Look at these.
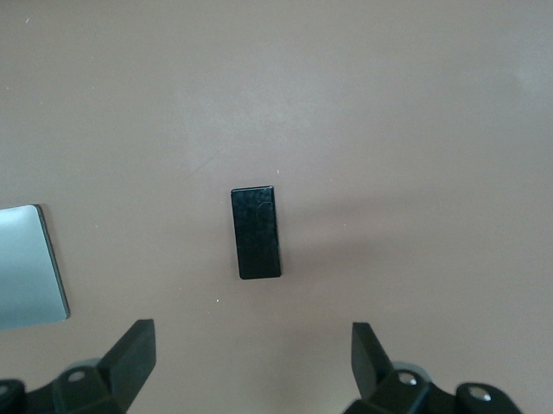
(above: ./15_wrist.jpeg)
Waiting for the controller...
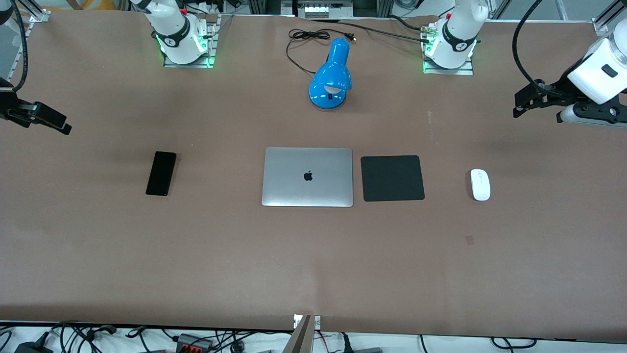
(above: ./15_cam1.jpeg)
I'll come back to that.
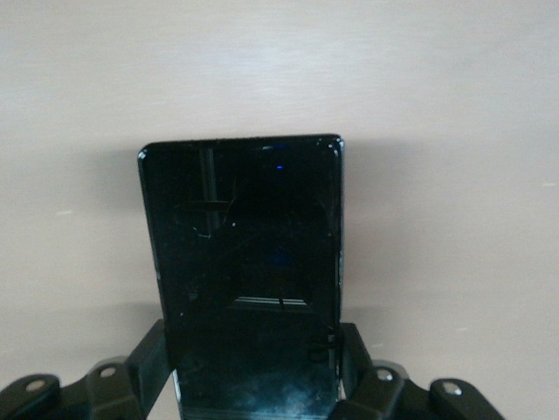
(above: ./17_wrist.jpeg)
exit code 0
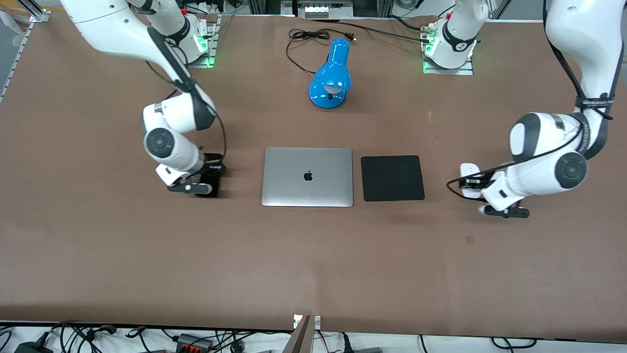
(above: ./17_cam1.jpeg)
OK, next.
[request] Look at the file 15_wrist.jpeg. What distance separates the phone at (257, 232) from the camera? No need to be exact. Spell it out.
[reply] Five hundred sixty-seven millimetres
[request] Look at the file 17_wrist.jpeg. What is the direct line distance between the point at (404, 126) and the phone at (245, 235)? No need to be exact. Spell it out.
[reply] Eighty-six millimetres
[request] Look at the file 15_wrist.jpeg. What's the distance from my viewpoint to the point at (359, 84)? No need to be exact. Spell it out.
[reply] Five hundred thirty-nine millimetres
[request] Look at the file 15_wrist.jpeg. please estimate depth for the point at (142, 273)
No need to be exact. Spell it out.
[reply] Five hundred ninety millimetres
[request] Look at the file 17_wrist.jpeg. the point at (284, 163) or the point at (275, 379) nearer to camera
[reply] The point at (284, 163)
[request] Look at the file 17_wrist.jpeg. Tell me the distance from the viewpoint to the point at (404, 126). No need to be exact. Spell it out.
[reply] One hundred forty-seven millimetres
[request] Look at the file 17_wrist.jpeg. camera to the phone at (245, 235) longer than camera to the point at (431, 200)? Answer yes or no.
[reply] No
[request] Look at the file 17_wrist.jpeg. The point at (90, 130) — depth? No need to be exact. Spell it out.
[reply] One hundred forty-seven millimetres
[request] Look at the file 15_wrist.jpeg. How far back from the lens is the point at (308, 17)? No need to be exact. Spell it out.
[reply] Five hundred twenty-six millimetres
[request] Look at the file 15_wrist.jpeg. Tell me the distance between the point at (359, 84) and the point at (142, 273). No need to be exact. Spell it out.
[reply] Four hundred ninety-two millimetres
